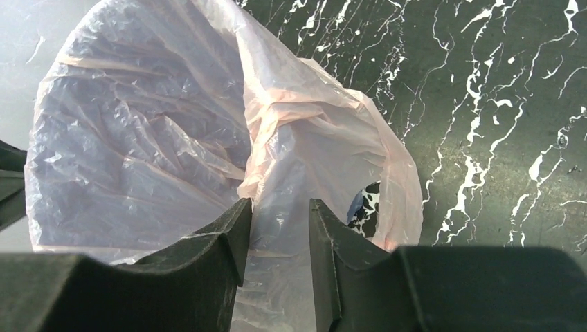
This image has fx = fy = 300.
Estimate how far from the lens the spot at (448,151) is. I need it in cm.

35.3 centimeters.

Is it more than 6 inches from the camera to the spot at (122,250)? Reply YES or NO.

YES.

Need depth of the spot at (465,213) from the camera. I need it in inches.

13.4 inches.

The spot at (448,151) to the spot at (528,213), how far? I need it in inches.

4.0 inches.

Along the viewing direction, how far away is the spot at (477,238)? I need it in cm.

33.2 centimeters.

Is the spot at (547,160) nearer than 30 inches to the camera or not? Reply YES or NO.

YES.

